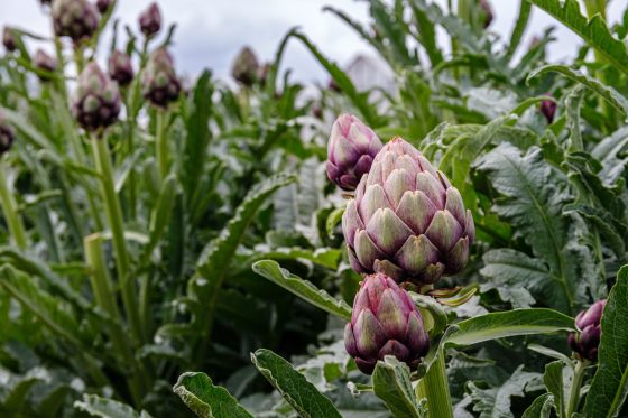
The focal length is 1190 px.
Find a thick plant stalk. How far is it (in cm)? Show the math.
Position in the image: (117, 231)
Endpoints: (94, 135), (139, 341)
Size in pixels = √((139 - 94)² + (341 - 135)²) = 211 px
Actual size ≈ 31.6 cm
Depth = focal length × actual size / size in pixels = 1190 × 31.6 / 211 = 178.2 cm
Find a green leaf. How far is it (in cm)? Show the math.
Position in the image: (302, 288)
Endpoints: (256, 262), (350, 315)
Size in pixels = √((350 - 256)² + (315 - 262)²) = 108 px
Actual size ≈ 8.3 cm
Depth = focal length × actual size / size in pixels = 1190 × 8.3 / 108 = 91.5 cm
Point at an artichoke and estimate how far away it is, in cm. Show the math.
Position in the image: (407, 219)
Endpoints: (378, 154), (434, 281)
Size in pixels = √((434 - 378)² + (281 - 154)²) = 139 px
Actual size ≈ 10.3 cm
Depth = focal length × actual size / size in pixels = 1190 × 10.3 / 139 = 88.2 cm
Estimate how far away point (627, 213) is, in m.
1.13
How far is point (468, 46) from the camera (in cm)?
152.6
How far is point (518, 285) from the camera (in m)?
1.13
